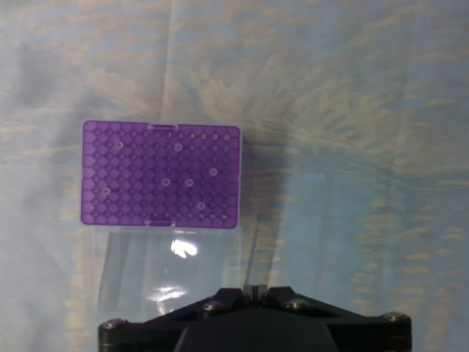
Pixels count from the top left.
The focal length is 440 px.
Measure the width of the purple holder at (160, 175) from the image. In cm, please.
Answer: 8 centimetres
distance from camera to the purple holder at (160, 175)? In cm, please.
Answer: 34 centimetres
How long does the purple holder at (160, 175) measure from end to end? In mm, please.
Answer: 120 millimetres
